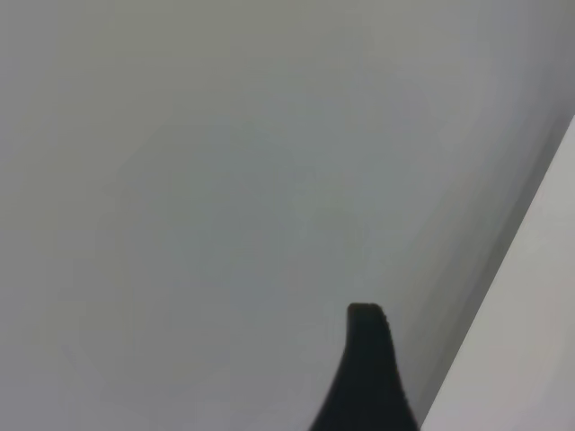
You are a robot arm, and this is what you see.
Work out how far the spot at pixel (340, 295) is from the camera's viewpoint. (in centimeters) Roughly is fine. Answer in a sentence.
From the lens, the spot at pixel (340, 295) is about 66 centimeters away.

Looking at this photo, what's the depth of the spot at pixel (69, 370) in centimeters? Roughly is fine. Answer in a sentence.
The z-distance from the camera to the spot at pixel (69, 370) is 50 centimeters.

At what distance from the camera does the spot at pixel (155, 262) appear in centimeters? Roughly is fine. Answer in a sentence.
From the viewpoint of this photo, the spot at pixel (155, 262) is 54 centimeters away.

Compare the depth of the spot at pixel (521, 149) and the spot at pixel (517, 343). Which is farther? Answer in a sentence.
In terms of distance to the camera, between the spot at pixel (521, 149) and the spot at pixel (517, 343) the larger belongs to the spot at pixel (521, 149).

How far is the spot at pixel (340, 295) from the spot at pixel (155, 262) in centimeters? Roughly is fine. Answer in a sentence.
Between the spot at pixel (340, 295) and the spot at pixel (155, 262), the distance is 23 centimeters.

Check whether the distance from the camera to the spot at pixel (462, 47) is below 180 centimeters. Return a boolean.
True

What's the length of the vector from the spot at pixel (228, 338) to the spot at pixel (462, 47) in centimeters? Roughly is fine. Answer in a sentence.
Measured in 3D, the distance from the spot at pixel (228, 338) to the spot at pixel (462, 47) is 50 centimeters.

